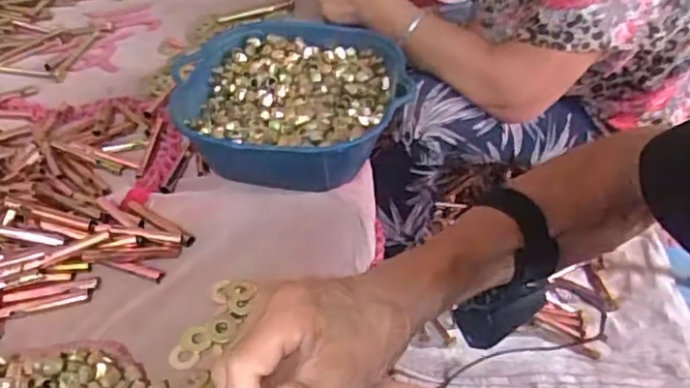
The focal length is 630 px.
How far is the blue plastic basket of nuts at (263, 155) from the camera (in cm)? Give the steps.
Opposite edges: (168, 95), (410, 95)
Real size: about 25.9 cm
Apparent size = 410 - 168 = 242 px
Depth = focal length * real size / apparent size = 630 * 25.9 / 242 = 67.4 cm
